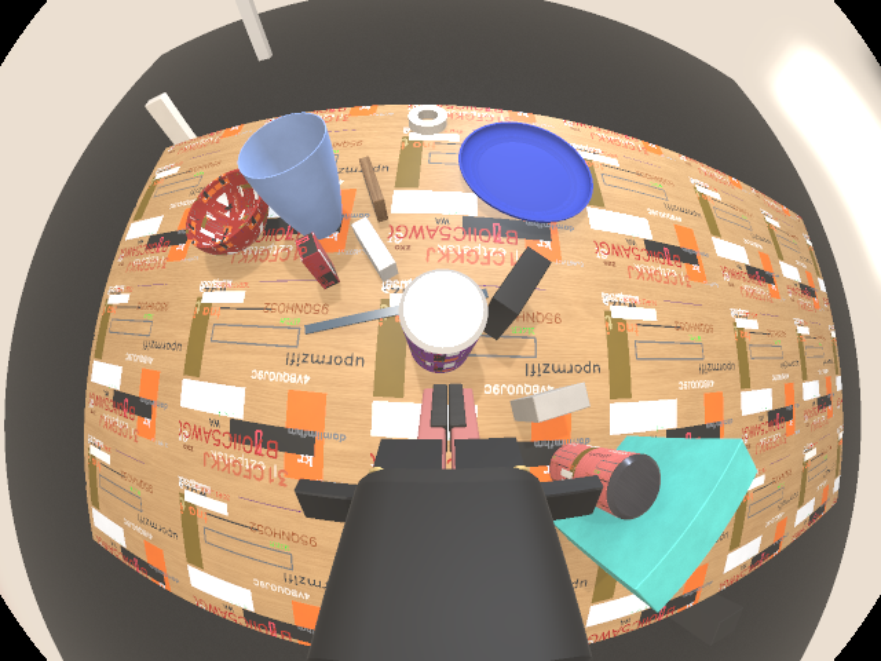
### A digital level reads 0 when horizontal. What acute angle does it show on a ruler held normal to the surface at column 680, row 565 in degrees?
90°

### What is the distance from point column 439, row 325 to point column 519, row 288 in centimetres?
8 centimeters

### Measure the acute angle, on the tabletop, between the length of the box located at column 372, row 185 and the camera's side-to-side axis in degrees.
70°

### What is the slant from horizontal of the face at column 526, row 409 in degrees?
90°

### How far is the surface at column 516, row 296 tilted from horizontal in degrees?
0°

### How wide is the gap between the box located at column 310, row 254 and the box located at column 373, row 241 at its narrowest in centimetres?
4 centimeters

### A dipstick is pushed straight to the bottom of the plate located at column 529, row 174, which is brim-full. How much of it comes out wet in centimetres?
2 centimeters

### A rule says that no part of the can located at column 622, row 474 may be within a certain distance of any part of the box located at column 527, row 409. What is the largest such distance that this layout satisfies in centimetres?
4 centimeters

